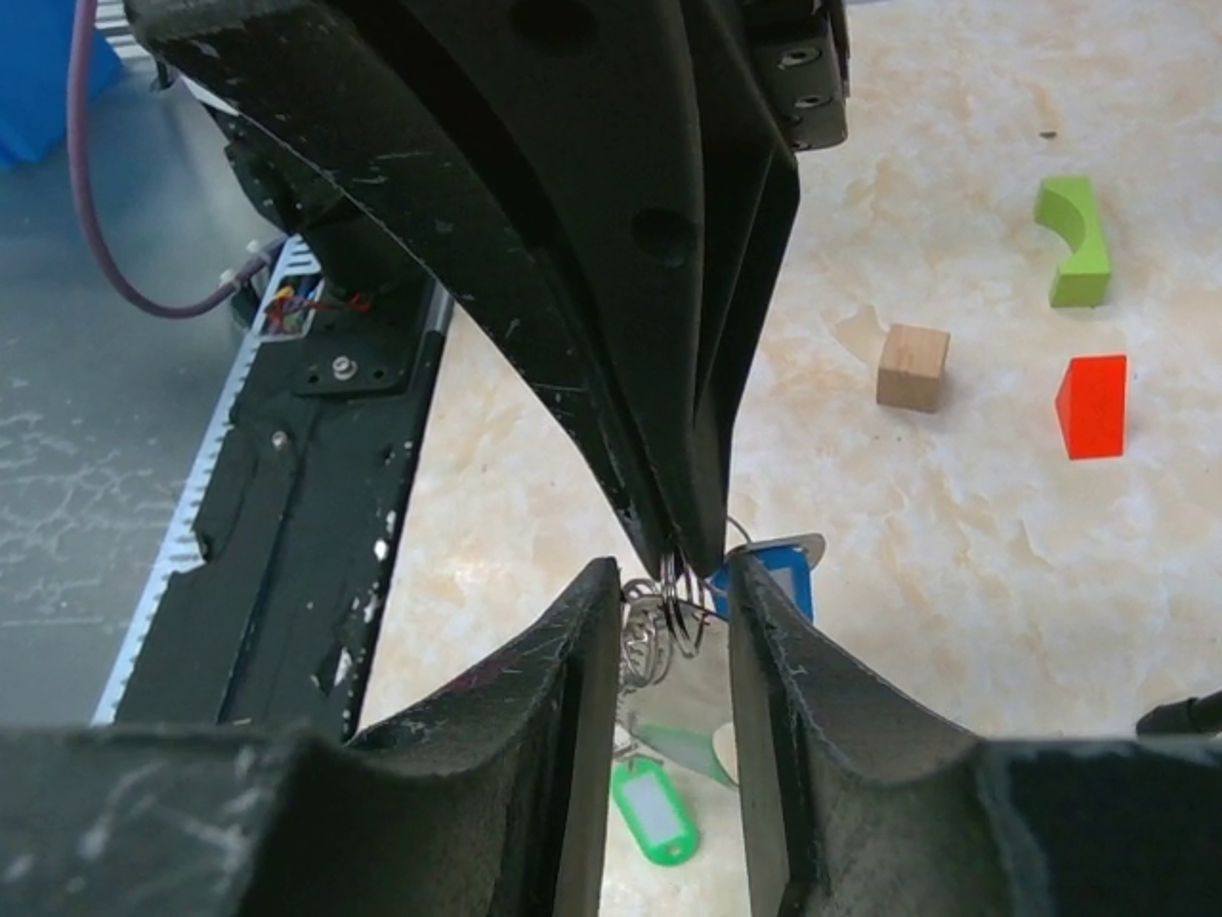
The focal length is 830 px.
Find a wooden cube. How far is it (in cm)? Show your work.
Position in the image: (919, 344)
Endpoints: (906, 407), (918, 328)
Size in pixels = √((918 − 906)² + (407 − 328)²) = 80 px
Physical size ≈ 4.0 cm
Distance from the camera = focal length × physical size ÷ size in pixels = 830 × 4.0 ÷ 80 = 41.5 cm
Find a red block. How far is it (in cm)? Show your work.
Position in the image: (1098, 373)
Endpoints: (1092, 356), (1092, 457)
Size in pixels = 457 − 356 = 101 px
Physical size ≈ 4.8 cm
Distance from the camera = focal length × physical size ÷ size in pixels = 830 × 4.8 ÷ 101 = 39.4 cm
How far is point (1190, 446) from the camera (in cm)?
39.1
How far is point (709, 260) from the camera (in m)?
0.135
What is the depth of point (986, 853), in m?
0.036
